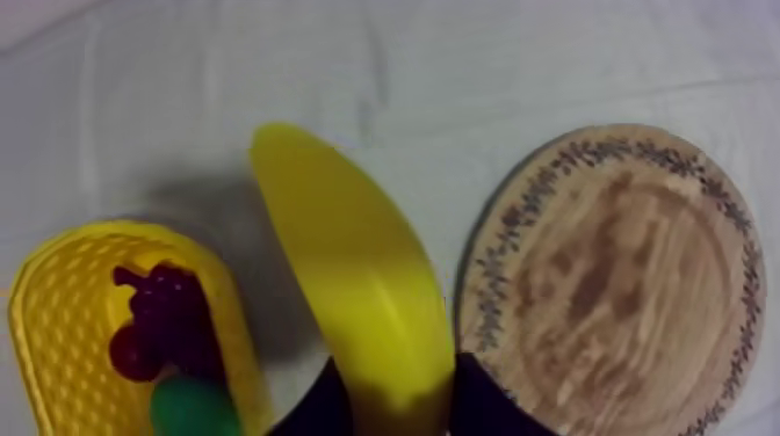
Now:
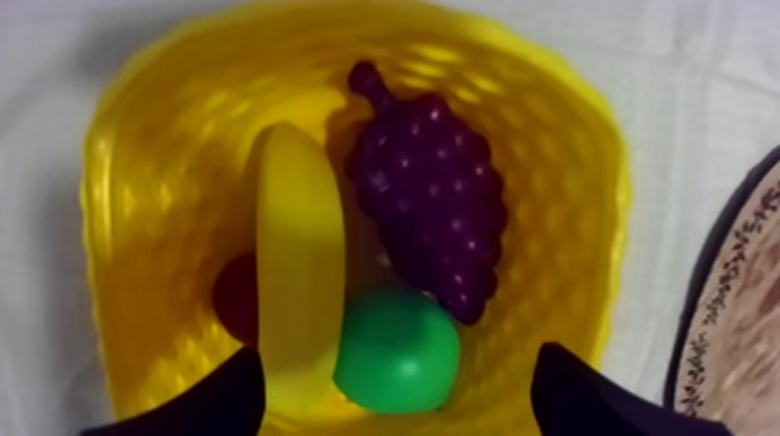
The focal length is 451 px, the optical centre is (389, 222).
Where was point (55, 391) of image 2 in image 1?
out of view
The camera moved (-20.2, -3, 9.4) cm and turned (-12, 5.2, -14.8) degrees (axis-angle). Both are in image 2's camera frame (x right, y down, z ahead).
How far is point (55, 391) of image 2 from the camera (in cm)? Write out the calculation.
Match in image 1: out of view, so can't triangulate
Depth ≈ 27.4 cm
